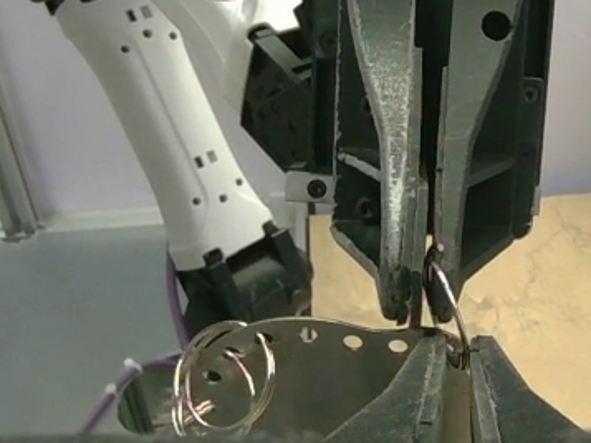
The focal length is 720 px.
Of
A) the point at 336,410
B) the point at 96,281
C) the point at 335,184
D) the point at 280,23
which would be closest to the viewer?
the point at 336,410

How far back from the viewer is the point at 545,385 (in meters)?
0.58

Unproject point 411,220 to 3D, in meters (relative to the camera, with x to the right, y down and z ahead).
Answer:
(0.024, 0.000, 0.149)

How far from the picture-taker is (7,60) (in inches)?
30.62

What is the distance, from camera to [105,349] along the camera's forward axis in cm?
68.5

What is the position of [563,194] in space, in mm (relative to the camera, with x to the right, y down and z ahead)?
(335, -34, 861)

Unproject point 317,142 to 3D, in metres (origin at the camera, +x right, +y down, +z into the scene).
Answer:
(0.007, -0.025, 0.230)

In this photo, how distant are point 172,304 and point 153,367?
11.2 centimetres

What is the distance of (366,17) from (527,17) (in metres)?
0.05

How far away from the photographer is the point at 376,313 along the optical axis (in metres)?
0.69

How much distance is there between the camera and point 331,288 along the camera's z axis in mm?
725

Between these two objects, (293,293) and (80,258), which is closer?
(293,293)

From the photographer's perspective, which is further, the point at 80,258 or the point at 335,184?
the point at 80,258

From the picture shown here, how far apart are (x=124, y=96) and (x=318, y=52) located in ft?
1.04

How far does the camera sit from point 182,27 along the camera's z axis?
41.2 centimetres

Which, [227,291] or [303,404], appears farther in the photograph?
[227,291]

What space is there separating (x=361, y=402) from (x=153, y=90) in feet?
1.28

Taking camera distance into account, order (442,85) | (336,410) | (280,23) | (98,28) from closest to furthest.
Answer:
(336,410) < (442,85) < (280,23) < (98,28)

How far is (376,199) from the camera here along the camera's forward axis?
0.21 meters

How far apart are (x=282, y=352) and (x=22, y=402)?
545 millimetres

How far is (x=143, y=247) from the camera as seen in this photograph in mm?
812

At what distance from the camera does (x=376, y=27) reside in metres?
0.18

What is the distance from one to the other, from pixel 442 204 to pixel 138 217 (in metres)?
0.73
